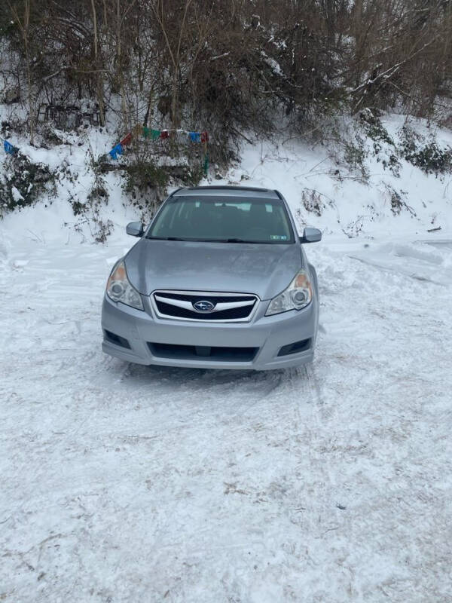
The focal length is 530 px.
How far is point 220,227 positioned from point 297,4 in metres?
11.4

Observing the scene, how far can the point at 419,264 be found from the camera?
9133 mm

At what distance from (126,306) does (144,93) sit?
9815 mm

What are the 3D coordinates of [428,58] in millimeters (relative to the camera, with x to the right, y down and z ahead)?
(5960, -7159, 15711)

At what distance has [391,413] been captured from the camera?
13.2 ft

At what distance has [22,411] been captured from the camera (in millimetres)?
3922

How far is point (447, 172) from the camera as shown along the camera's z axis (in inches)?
616

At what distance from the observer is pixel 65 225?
35.1 ft

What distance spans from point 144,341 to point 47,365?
118 cm

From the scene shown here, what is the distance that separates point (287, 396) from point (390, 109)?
603 inches

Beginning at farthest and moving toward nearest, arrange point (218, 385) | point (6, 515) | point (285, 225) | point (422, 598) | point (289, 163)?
point (289, 163), point (285, 225), point (218, 385), point (6, 515), point (422, 598)

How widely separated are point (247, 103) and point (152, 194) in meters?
3.95

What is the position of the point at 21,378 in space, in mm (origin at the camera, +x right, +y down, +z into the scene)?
(-1725, 645, 4496)

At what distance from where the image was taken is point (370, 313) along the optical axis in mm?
6543

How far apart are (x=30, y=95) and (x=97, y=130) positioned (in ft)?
5.29

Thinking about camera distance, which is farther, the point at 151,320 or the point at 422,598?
the point at 151,320

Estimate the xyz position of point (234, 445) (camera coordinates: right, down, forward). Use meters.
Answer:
(0.06, 0.95, 3.51)

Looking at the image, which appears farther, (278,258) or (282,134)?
(282,134)

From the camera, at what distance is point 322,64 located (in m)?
14.0

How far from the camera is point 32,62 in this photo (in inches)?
491

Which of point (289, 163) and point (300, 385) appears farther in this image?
point (289, 163)

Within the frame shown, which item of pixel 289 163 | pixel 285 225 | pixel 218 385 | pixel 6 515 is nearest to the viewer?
pixel 6 515

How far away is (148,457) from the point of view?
336cm
